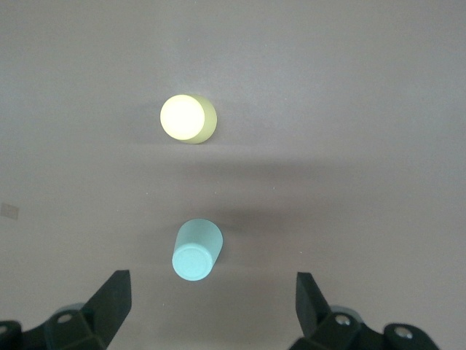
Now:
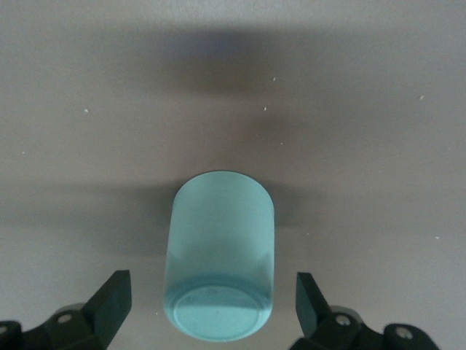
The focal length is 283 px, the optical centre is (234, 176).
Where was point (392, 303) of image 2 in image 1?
[291, 296]
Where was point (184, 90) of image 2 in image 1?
[185, 186]
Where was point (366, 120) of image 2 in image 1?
[255, 197]
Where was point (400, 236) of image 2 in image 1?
[284, 252]
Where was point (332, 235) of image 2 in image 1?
[251, 251]
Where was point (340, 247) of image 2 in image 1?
[256, 258]
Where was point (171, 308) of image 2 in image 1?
[175, 260]
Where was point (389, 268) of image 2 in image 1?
[283, 271]
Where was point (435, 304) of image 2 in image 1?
hidden
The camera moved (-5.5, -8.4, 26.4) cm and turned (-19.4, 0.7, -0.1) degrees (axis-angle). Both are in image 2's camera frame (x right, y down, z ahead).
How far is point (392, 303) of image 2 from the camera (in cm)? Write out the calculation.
In image 1: (291, 296)
Lens distortion: small
Without the rotation = (291, 296) rotated by (19.4, -0.7, 0.1) degrees = (283, 194)
Disparity in x = 283 - 392 = -109 px
Pixels from centre = 283 - 234 = 49 px
Depth = (focal length * move right - pixels from centre * move ahead) / disparity = (283 * (-5.5) - 49 * 26.4) / (-109) = (-1556.5 - 1293.6) / (-109) = -2850.1 / (-109) = 26.1 cm
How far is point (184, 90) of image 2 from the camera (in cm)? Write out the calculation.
In image 1: (185, 186)
Lens distortion: small
Without the rotation = (185, 186) rotated by (19.4, -0.7, 0.1) degrees = (179, 87)
Disparity in x = 179 - 184 = -5 px, too small to triangulate
Depth ~ 16.9 cm
